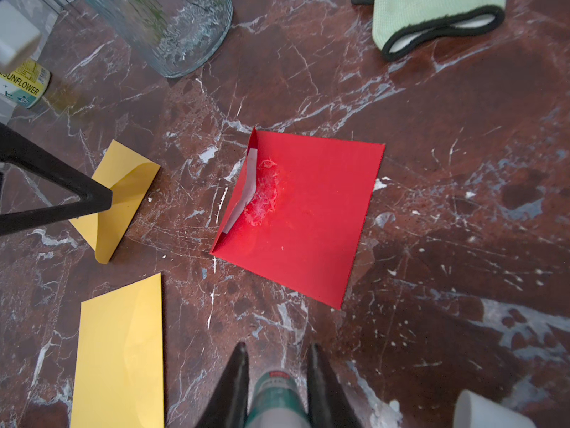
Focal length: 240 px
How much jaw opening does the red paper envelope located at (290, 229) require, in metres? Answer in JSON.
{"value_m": 0.102}

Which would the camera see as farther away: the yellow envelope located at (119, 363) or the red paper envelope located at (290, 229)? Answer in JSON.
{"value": "yellow envelope"}

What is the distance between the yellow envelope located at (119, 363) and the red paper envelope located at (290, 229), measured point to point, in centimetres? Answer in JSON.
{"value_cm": 18.6}

